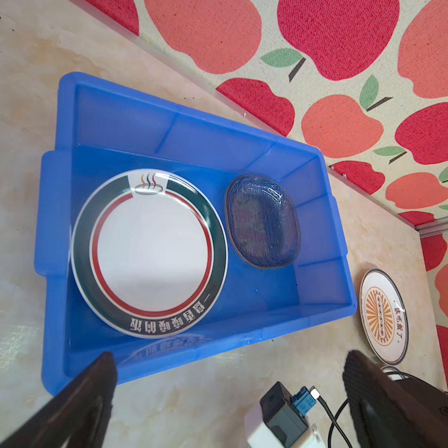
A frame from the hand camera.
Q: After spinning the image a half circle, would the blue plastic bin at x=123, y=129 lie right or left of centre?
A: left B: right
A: B
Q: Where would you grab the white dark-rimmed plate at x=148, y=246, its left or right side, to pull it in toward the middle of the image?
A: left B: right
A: B
